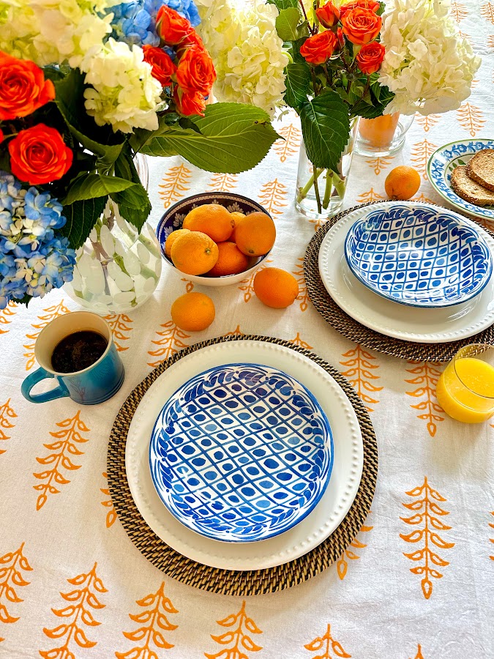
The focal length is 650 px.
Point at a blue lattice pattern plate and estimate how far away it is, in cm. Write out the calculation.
Location: (241, 453)
Opposite edges: (152, 478), (329, 427)
Apparent size = sqrt((329 - 152)**2 + (478 - 427)**2) = 184 px
True size ~ 24.4 cm
Depth = focal length * true size / apparent size = 650 * 24.4 / 184 = 86.2 cm
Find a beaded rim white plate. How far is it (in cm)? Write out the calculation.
Location: (292, 536)
Opposite edges: (127, 479), (362, 441)
Apparent size = sqrt((362 - 127)**2 + (479 - 441)**2) = 238 px
True size ~ 31.0 cm
Depth = focal length * true size / apparent size = 650 * 31.0 / 238 = 84.7 cm
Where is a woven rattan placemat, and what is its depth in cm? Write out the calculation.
Location: (234, 577)
Opposite edges: (111, 491), (368, 509)
Apparent size = sqrt((368 - 111)**2 + (509 - 491)**2) = 258 px
True size ~ 31.6 cm
Depth = focal length * true size / apparent size = 650 * 31.6 / 258 = 79.6 cm
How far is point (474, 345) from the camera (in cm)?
94.0
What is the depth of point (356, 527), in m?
0.802
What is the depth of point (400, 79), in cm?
87.6
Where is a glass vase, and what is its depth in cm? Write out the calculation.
Location: (116, 262)
Opposite edges: (100, 312), (143, 157)
Apparent size = sqrt((143 - 100)**2 + (312 - 157)**2) = 161 px
True size ~ 23.9 cm
Depth = focal length * true size / apparent size = 650 * 23.9 / 161 = 96.5 cm
